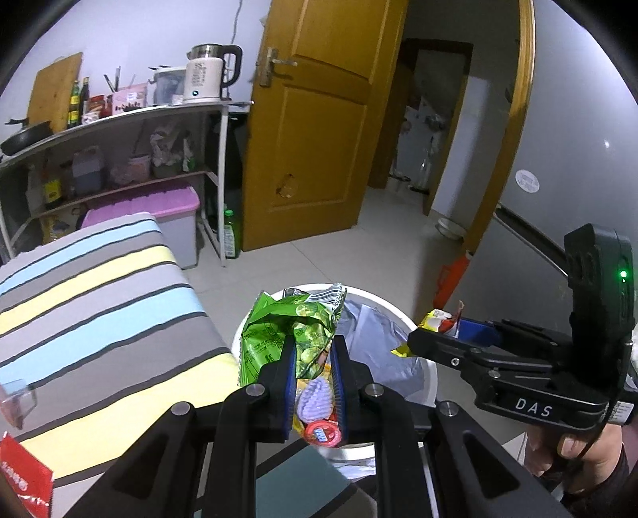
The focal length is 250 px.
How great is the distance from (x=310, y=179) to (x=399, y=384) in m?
1.112

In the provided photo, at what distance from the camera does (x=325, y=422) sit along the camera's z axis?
289mm

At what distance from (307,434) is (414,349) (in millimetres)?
212

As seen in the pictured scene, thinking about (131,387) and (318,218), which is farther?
(318,218)

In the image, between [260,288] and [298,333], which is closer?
[298,333]

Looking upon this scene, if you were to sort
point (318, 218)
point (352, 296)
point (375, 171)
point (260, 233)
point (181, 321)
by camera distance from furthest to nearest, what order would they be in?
point (375, 171) > point (318, 218) > point (260, 233) > point (352, 296) > point (181, 321)

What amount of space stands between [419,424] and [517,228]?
0.568 m

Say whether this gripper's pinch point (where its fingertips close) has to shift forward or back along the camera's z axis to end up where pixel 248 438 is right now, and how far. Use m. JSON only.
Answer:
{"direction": "back", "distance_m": 0.073}

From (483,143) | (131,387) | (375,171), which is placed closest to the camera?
(131,387)

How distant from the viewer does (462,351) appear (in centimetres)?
12.0

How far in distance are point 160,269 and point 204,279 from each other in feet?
2.649

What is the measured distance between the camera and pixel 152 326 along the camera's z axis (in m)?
0.194

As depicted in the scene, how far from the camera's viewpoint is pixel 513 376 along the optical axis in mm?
80

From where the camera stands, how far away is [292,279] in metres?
1.120

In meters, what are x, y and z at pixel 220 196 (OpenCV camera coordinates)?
(-0.375, -0.322, 0.869)

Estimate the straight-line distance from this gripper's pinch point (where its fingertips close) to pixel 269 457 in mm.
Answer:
93

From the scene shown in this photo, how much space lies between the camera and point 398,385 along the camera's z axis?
1.000ft

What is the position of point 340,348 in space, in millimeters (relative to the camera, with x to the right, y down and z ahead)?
(11, 31, 107)

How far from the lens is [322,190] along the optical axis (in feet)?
4.217

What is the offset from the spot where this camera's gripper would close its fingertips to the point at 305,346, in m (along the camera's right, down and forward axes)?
(-0.005, -0.003, -0.020)

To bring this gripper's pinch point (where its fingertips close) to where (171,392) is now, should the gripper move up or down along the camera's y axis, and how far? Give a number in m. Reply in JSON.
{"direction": "down", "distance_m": 0.055}

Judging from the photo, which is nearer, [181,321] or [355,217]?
[181,321]

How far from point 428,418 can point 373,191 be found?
2728mm

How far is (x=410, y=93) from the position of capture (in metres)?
2.185

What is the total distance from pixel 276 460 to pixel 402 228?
194.9 centimetres

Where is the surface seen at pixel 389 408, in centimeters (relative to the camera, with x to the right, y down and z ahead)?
(2.3, 4.1, 6.8)

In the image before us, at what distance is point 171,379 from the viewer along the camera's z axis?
161 mm
